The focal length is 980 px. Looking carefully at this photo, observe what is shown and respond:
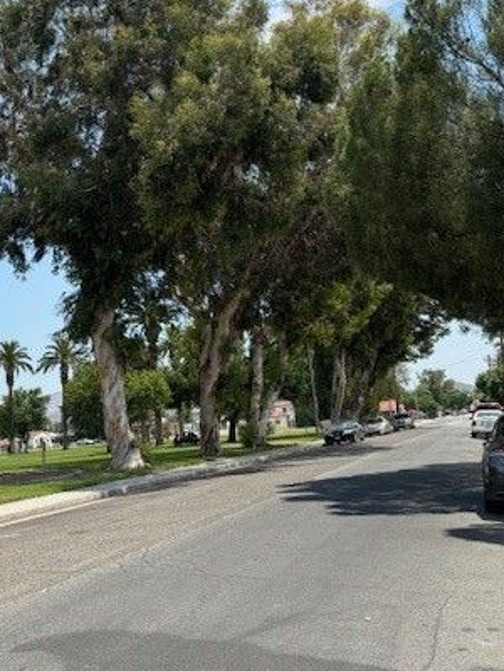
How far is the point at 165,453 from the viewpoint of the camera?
171 ft

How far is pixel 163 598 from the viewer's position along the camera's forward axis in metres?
8.86

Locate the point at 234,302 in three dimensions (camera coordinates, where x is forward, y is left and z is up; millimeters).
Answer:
(39803, 722, 1331)

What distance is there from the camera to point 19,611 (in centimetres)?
852

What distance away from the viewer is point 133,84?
30500 millimetres

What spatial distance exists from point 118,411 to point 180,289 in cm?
748

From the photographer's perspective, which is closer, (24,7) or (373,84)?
(373,84)

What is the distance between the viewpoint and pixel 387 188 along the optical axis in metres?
19.7

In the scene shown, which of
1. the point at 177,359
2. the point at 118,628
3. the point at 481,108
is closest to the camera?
the point at 118,628

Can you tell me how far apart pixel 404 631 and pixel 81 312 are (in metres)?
25.5

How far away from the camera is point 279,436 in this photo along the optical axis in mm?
78701

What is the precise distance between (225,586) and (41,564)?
3.17 meters

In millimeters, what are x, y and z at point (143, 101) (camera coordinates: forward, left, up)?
(28632, 3180, 6878)

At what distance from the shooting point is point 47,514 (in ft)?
66.9

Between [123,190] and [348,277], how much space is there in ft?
47.4

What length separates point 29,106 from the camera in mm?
33035

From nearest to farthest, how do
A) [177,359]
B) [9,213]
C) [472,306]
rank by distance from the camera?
[472,306] → [9,213] → [177,359]

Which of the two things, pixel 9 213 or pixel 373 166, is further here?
pixel 9 213

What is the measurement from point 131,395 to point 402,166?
48053 mm

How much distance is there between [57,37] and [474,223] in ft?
63.1

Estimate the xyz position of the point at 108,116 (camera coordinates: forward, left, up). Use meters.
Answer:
(30.76, 4.53, 6.92)

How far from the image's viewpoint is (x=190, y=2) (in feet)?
100.0

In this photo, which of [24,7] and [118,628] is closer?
[118,628]
